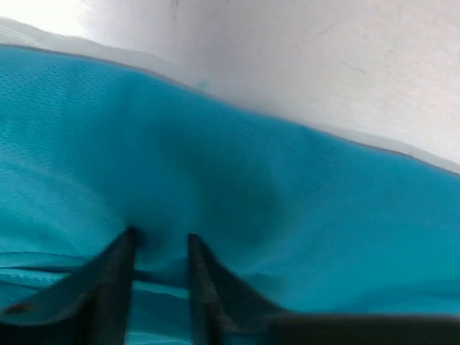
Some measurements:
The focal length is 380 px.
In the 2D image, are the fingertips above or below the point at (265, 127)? The fingertips appear below the point at (265, 127) in the 2D image.
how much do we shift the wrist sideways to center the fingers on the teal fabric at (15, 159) My estimate is 0.048m left.
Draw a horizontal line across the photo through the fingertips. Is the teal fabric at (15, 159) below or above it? The teal fabric at (15, 159) appears above the fingertips in the photo.
